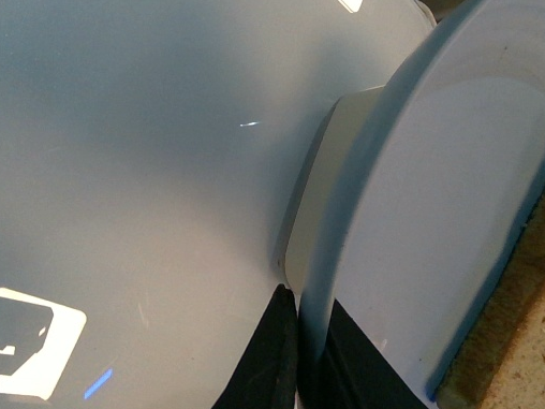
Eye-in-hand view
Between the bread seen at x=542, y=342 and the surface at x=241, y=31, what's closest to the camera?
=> the bread seen at x=542, y=342
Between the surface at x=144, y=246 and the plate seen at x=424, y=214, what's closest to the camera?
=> the plate seen at x=424, y=214
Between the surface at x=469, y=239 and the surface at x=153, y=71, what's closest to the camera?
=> the surface at x=469, y=239
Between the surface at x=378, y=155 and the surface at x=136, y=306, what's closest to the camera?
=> the surface at x=378, y=155
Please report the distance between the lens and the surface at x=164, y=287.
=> 397 mm
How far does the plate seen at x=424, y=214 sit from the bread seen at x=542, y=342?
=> 68 mm
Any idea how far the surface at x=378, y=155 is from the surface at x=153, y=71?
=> 352 mm
